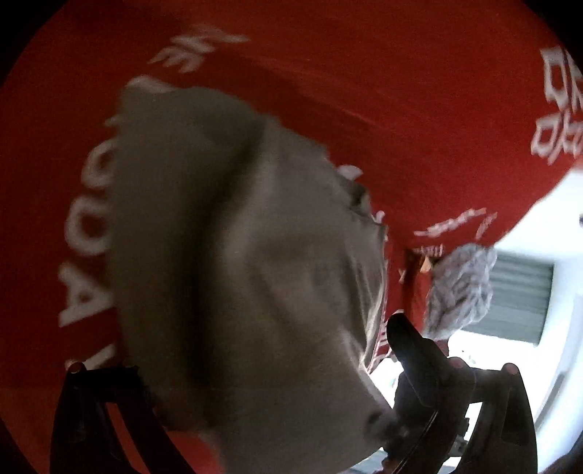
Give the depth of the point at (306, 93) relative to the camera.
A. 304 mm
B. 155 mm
B
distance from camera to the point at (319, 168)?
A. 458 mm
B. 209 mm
B
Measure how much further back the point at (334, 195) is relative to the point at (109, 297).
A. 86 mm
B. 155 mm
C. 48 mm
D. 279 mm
B
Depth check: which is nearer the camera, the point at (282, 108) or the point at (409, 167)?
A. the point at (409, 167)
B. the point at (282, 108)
B
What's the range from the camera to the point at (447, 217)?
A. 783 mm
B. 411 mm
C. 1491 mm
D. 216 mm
B
